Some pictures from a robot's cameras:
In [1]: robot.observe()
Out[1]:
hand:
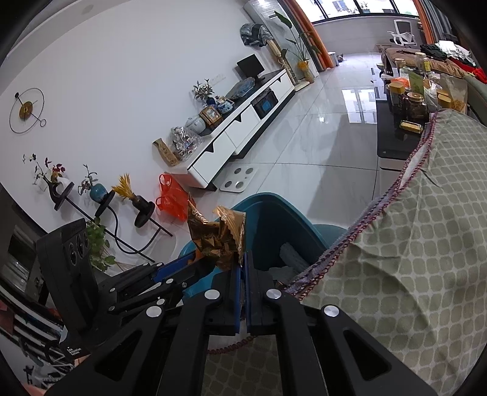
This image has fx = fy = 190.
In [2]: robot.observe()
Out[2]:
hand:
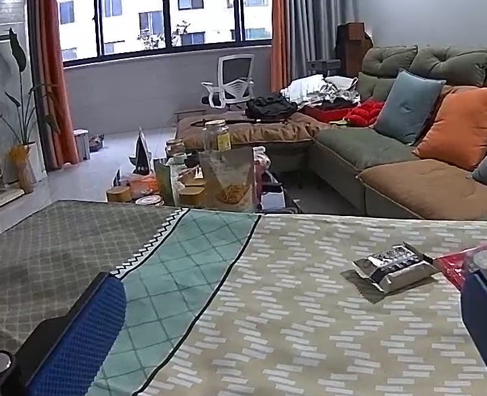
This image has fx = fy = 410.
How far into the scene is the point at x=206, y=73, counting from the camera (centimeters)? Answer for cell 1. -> 161.2 cm.
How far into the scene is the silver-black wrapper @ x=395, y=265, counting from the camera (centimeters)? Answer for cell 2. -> 31.5 cm.
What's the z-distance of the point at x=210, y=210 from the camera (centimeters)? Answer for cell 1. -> 150.0 cm.
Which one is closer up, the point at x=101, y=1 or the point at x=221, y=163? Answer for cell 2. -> The point at x=221, y=163.
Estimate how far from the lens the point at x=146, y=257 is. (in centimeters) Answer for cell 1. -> 142.7 cm.
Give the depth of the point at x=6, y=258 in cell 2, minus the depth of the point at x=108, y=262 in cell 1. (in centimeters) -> -77.7 cm.
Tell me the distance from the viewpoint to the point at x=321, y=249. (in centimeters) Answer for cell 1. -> 19.2 cm.
